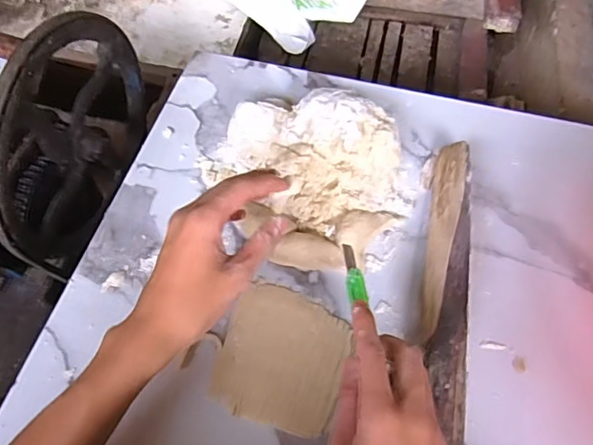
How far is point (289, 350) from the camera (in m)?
0.422
